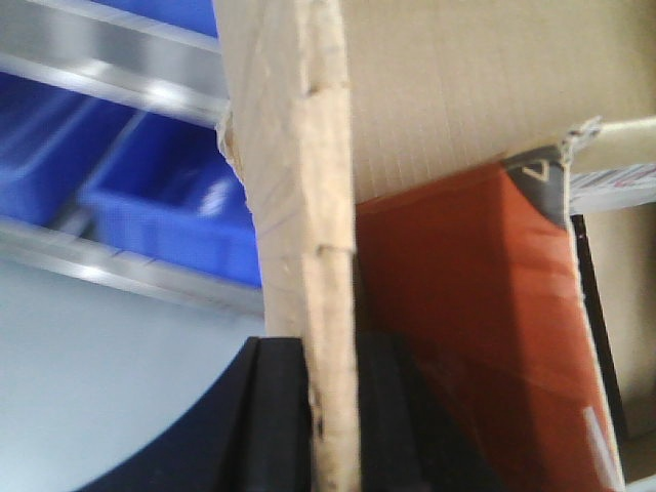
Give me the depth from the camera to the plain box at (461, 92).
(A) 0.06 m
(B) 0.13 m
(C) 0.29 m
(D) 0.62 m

(C)

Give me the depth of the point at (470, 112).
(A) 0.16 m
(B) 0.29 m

(B)

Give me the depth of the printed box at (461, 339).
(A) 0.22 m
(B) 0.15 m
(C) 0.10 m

(B)

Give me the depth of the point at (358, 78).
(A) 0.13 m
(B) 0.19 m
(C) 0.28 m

(C)

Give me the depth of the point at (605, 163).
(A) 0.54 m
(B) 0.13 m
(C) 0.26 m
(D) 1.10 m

(B)

